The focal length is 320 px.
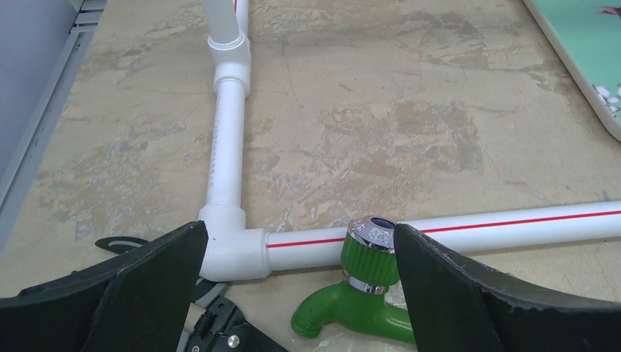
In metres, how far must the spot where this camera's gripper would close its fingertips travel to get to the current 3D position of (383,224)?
0.056

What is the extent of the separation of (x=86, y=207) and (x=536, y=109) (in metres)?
0.410

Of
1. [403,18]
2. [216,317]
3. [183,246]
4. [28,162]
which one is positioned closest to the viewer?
[183,246]

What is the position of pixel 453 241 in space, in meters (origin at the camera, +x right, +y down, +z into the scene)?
(0.092, 0.042, 0.209)

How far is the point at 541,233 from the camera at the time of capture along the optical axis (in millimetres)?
211

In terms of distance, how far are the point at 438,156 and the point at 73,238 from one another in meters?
0.302

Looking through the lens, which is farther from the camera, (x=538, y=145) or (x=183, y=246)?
(x=538, y=145)

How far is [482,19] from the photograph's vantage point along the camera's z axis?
14.56 inches

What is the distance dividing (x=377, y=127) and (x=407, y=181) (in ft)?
0.200

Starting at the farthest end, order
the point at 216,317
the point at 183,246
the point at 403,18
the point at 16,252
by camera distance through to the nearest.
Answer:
1. the point at 403,18
2. the point at 16,252
3. the point at 216,317
4. the point at 183,246

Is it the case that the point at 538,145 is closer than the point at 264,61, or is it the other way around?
the point at 538,145

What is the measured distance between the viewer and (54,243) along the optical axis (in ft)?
0.780

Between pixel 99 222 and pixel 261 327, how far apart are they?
153mm

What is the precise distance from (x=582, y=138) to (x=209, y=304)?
341 millimetres

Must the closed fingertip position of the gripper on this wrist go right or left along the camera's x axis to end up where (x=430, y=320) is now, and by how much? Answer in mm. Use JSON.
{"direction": "right", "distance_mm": 45}

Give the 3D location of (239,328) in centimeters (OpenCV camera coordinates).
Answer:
(-4.9, 9.5, 20.0)

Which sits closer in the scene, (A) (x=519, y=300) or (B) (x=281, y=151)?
(A) (x=519, y=300)

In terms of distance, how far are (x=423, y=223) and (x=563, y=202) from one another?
0.430ft

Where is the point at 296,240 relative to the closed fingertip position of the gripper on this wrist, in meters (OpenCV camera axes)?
(-0.005, 0.016, 0.058)

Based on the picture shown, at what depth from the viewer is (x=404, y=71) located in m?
0.327

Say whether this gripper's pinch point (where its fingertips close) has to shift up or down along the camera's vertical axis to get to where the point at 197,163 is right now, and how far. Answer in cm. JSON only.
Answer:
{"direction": "up", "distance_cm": 3.8}

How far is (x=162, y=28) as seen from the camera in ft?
1.212

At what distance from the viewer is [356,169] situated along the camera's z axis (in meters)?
0.267

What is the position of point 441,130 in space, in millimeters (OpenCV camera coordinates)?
(115, -44, 287)

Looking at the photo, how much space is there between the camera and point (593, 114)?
11.57 inches

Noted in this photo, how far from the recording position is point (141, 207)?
0.252 m

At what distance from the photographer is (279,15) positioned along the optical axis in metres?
0.378
